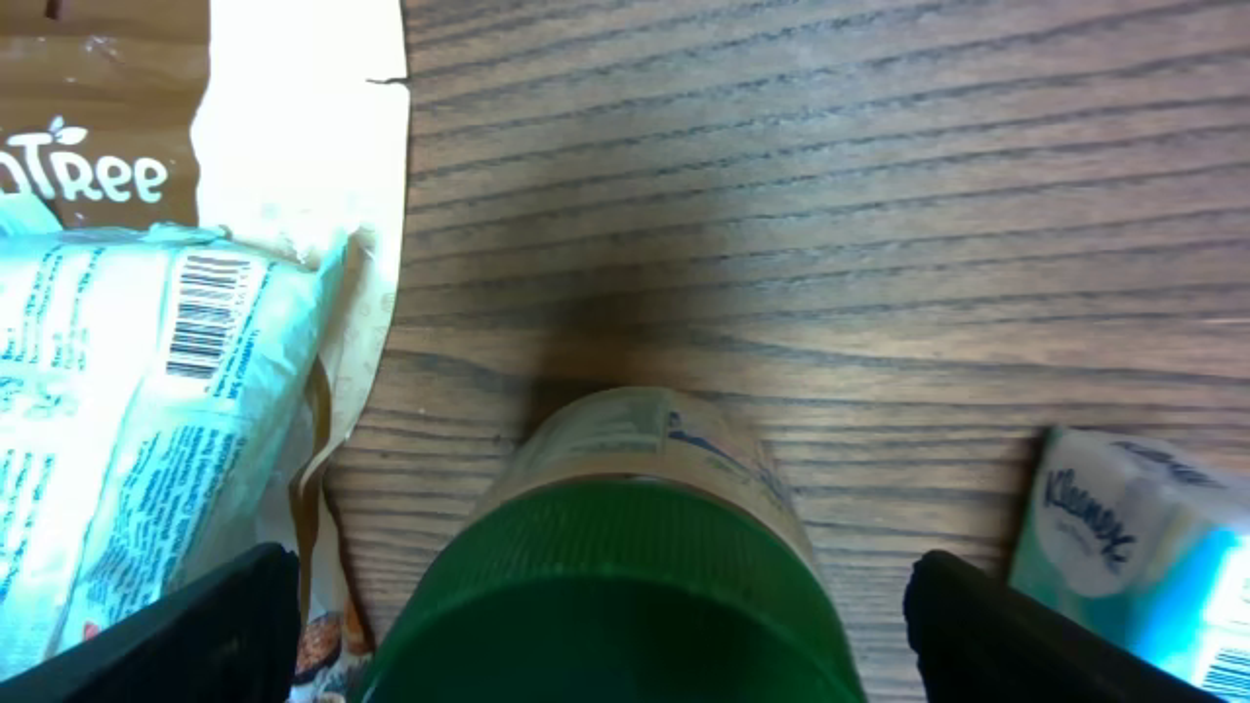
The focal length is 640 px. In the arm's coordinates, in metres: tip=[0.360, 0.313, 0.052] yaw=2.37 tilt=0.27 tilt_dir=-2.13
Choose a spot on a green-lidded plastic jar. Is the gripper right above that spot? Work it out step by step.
Green-lidded plastic jar: pixel (622, 586)
Spot straight below the gripper: (634, 454)
Gap right in the picture: about 0.002 m
Gap up in the picture: about 0.016 m, after correcting for the viewing angle (in raw pixels, the point is below the landing spot)
Picture right, in the arm's axes = (cos(yaw), sin(yaw)) = (cos(2.37), sin(2.37)) = (-0.717, 0.697)
Picture up, in the arm's axes = (-sin(yaw), cos(yaw)) = (-0.697, -0.717)
Move = gap right * picture right + gap up * picture up = 0.002 * (-0.717, 0.697) + 0.016 * (-0.697, -0.717) = (-0.013, -0.010) m
Goal = tip + move = (0.360, 0.313) + (-0.013, -0.010) = (0.347, 0.303) m
Distance to move = sqrt((-0.013)^2 + (-0.010)^2) = 0.016 m
Lined up (within 0.02 m)? 0.016 < 0.02, so yes
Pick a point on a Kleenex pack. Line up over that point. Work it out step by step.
Kleenex pack: pixel (1135, 545)
Spot straight below the gripper: (634, 454)
Gap right in the picture: about 0.086 m
Gap up in the picture: about 0.000 m
Picture right, in the arm's axes = (cos(yaw), sin(yaw)) = (cos(2.37), sin(2.37)) = (-0.717, 0.697)
Picture up, in the arm's axes = (-sin(yaw), cos(yaw)) = (-0.697, -0.717)
Move = gap right * picture right + gap up * picture up = 0.086 * (-0.717, 0.697) + 0.000 * (-0.697, -0.717) = (-0.062, 0.060) m
Goal = tip + move = (0.360, 0.313) + (-0.062, 0.060) = (0.298, 0.373) m
Distance to move = sqrt((-0.062)^2 + 0.060^2) = 0.086 m
Lined up to begin with (within 0.02 m)? 0.086 >= 0.02, so no
